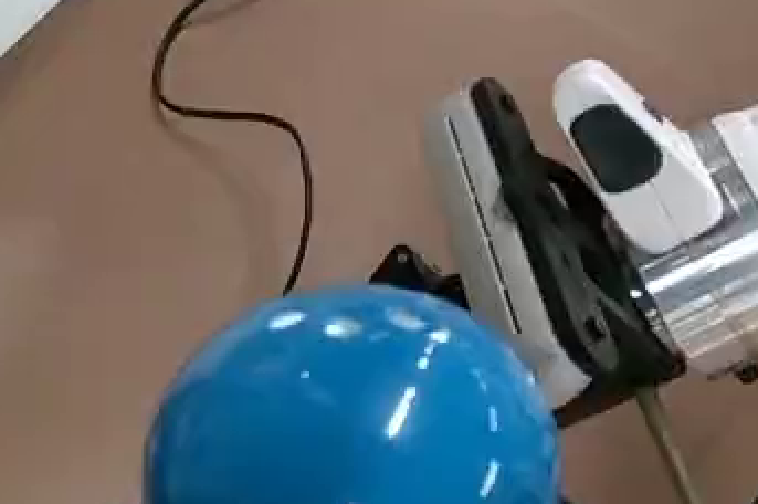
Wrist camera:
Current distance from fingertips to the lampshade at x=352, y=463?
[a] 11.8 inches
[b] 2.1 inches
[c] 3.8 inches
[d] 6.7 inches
b
